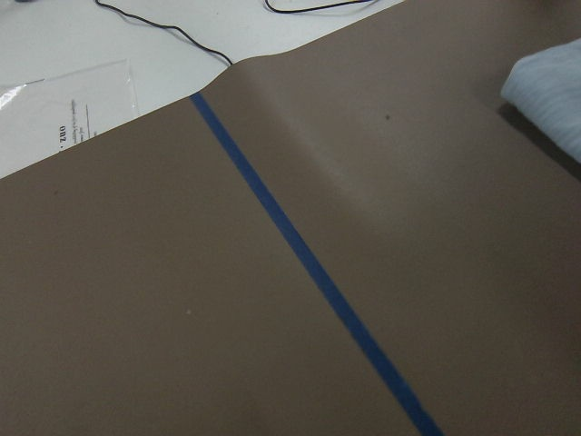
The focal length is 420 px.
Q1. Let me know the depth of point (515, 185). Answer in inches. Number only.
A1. 11.7

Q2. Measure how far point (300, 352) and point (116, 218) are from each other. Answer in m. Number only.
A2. 0.166

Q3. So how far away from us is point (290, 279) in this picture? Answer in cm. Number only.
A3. 27.4

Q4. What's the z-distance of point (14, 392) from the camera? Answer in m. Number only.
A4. 0.251

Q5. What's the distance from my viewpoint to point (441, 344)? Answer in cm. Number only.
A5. 24.6

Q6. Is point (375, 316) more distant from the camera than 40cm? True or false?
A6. false

